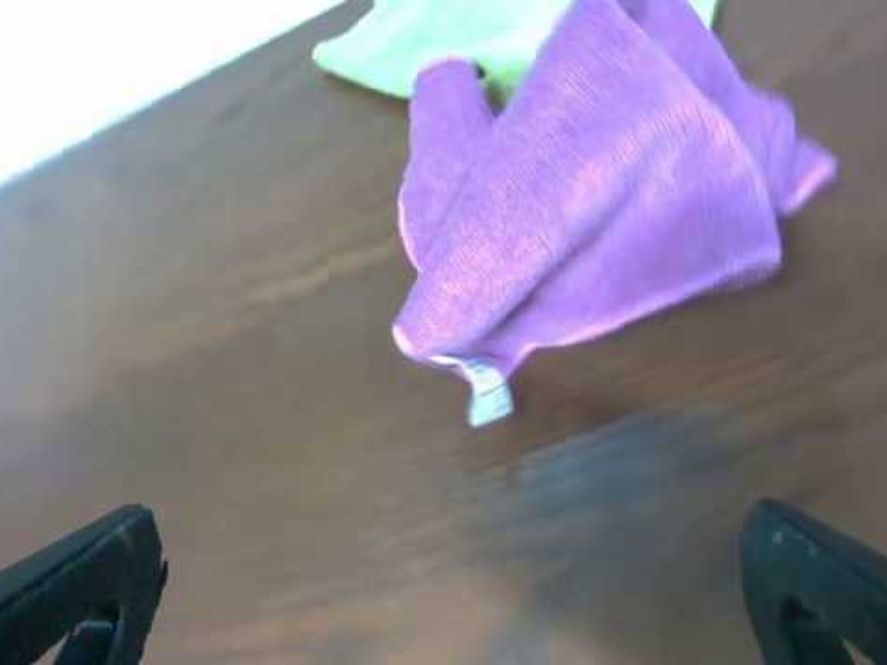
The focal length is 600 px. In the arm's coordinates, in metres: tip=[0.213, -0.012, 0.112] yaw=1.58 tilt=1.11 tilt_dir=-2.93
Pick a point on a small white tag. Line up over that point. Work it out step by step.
Small white tag: at (488, 396)
Spot straight below the gripper: (593, 662)
Gap right in the image ≈ -0.023 m
Gap up in the image ≈ 0.091 m
Image right, in the arm's axes = (cos(yaw), sin(yaw)) = (cos(1.58), sin(1.58)) = (-0.009, 1.000)
Image up, in the arm's axes = (-sin(yaw), cos(yaw)) = (-1.000, -0.009)
Move = gap right * image right + gap up * image up = -0.023 * (-0.009, 1.000) + 0.091 * (-1.000, -0.009) = (-0.091, -0.024) m
Target = tip + move = (0.213, -0.012) + (-0.091, -0.024) = (0.122, -0.036) m
Length of the move = sqrt((-0.091)^2 + (-0.024)^2) = 0.094 m
Lined up before the move (within 0.02 m)? 0.094 >= 0.02, so no
